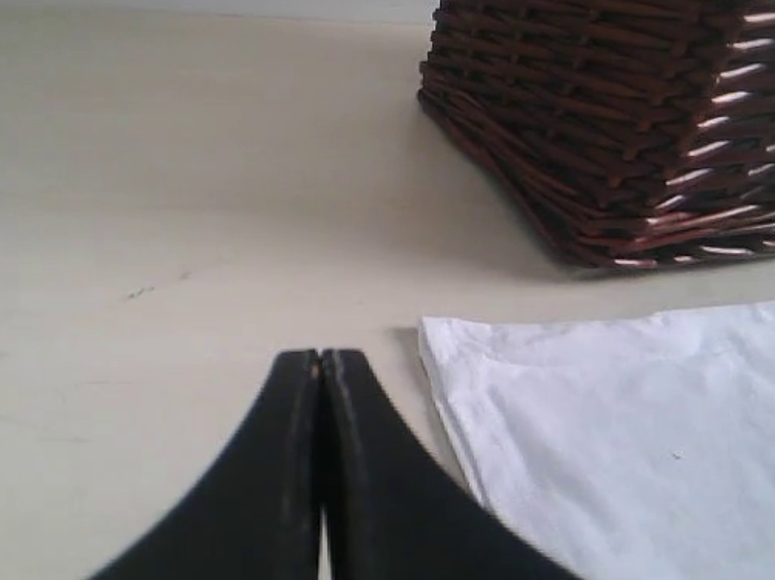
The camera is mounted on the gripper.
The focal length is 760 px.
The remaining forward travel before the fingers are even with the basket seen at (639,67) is 270 millimeters.
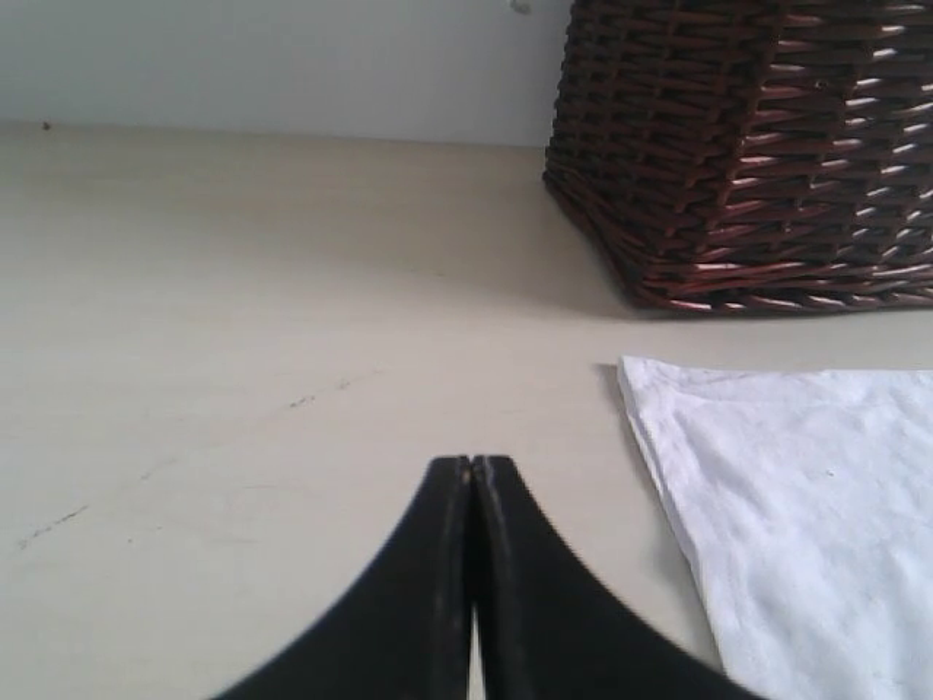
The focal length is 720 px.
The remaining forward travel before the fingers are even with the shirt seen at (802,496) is 195 millimeters.
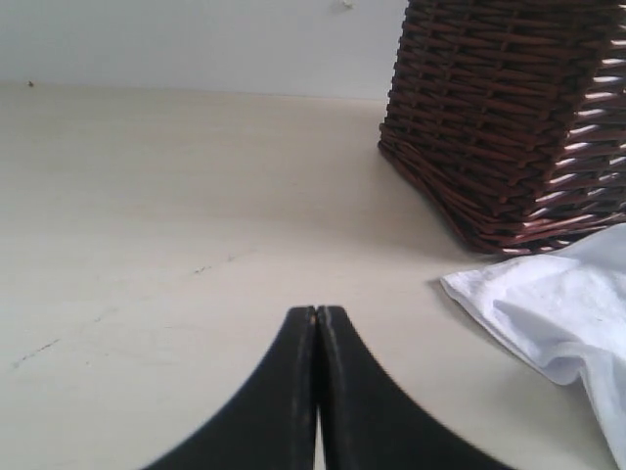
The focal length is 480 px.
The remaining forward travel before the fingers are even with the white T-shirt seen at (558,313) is 216 millimeters.
